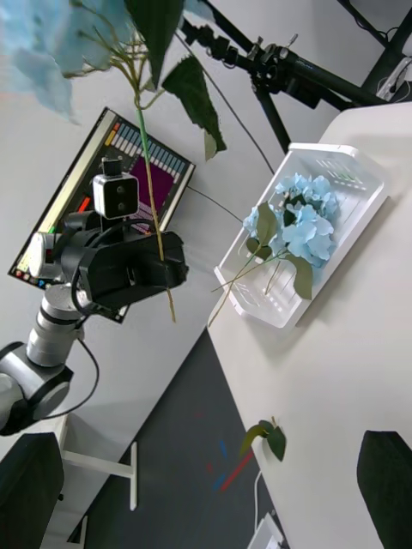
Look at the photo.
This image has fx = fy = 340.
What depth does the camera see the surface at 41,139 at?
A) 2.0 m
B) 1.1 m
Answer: A
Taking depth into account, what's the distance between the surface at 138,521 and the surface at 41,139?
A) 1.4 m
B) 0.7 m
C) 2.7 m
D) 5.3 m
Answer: C
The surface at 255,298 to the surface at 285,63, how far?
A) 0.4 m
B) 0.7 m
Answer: B
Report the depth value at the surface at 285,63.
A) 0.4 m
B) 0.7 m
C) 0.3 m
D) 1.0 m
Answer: D
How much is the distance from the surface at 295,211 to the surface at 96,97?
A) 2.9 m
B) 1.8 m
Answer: B
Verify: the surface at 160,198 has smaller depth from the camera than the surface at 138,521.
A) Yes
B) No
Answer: A
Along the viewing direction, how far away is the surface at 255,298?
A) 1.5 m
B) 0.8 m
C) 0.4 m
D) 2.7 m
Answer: B
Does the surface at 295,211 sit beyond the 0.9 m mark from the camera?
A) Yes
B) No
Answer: B
